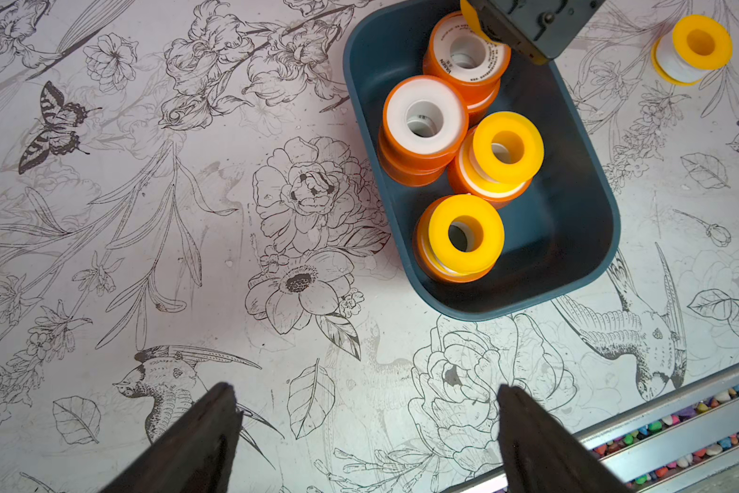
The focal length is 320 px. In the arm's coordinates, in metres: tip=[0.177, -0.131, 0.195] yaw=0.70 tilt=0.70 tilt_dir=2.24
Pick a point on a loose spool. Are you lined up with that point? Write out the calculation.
Loose spool: pixel (692, 50)
Where the gripper would land if lowered vertically: (364, 337)
Error right in the image ~ 0.329 m
Error up in the image ~ 0.257 m
Image right, in the arm's axes = (cos(yaw), sin(yaw)) = (cos(0.70), sin(0.70)) = (0.765, 0.644)
Image up, in the arm's axes = (-sin(yaw), cos(yaw)) = (-0.644, 0.765)
Move = error right * image right + error up * image up = 0.329 * (0.765, 0.644) + 0.257 * (-0.644, 0.765) = (0.086, 0.408) m
Goal = tip + move = (0.177, -0.131) + (0.086, 0.408) = (0.263, 0.277) m
Distance to move = sqrt(0.086**2 + 0.408**2) = 0.417 m
Lined up (within 0.02 m)? 0.417 >= 0.02, so no
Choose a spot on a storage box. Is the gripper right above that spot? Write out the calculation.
Storage box: pixel (569, 219)
Where the gripper would land if lowered vertically: (364, 337)
Error right in the image ~ 0.176 m
Error up in the image ~ 0.092 m
Image right, in the arm's axes = (cos(yaw), sin(yaw)) = (cos(0.70), sin(0.70)) = (0.765, 0.644)
Image up, in the arm's axes = (-sin(yaw), cos(yaw)) = (-0.644, 0.765)
Move = error right * image right + error up * image up = 0.176 * (0.765, 0.644) + 0.092 * (-0.644, 0.765) = (0.075, 0.184) m
Goal = tip + move = (0.177, -0.131) + (0.075, 0.184) = (0.252, 0.053) m
Distance to move = sqrt(0.075**2 + 0.184**2) = 0.199 m
Lined up (within 0.02 m)? 0.199 >= 0.02, so no
